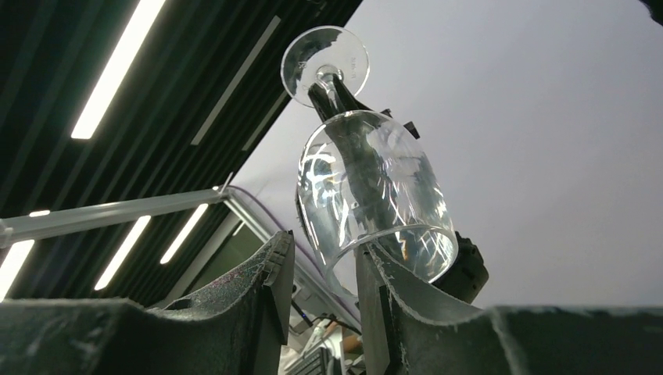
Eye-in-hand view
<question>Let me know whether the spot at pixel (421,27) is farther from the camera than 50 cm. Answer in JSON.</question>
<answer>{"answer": true}</answer>
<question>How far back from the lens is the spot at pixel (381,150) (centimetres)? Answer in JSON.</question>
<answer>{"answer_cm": 16.8}</answer>
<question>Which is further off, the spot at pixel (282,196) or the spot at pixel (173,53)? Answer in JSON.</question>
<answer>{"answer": "spot at pixel (173,53)"}</answer>
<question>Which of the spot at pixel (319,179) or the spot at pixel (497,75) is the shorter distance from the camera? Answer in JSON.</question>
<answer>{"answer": "spot at pixel (319,179)"}</answer>
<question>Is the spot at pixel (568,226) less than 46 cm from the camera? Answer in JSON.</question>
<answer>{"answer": false}</answer>
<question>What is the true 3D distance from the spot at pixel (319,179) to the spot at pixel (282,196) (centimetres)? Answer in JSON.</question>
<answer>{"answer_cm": 79.5}</answer>
